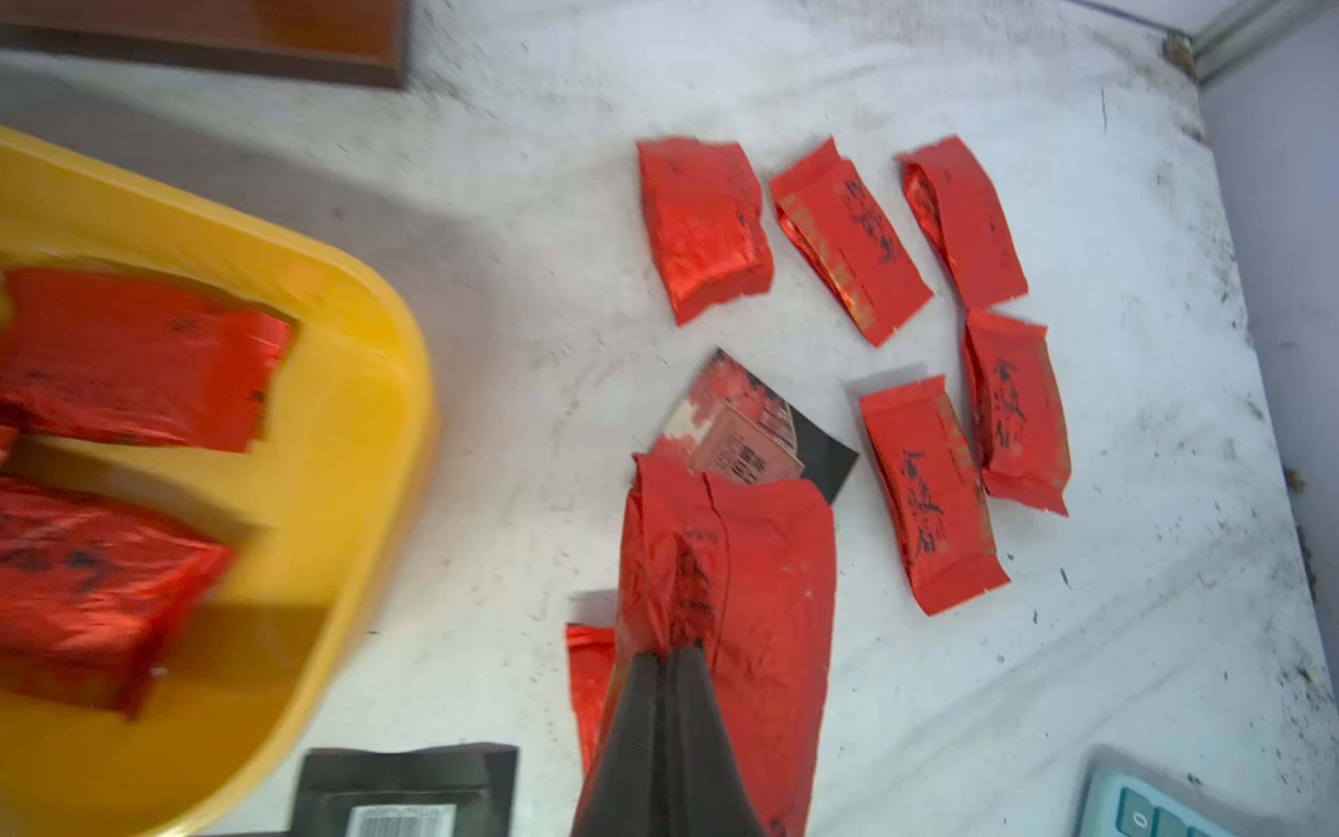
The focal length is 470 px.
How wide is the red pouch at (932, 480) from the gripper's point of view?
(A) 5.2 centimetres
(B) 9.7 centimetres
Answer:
(A)
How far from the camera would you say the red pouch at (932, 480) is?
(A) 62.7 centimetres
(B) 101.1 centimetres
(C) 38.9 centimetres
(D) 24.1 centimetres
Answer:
(D)
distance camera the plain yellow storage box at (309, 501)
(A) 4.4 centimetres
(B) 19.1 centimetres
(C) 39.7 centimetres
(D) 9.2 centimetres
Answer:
(B)
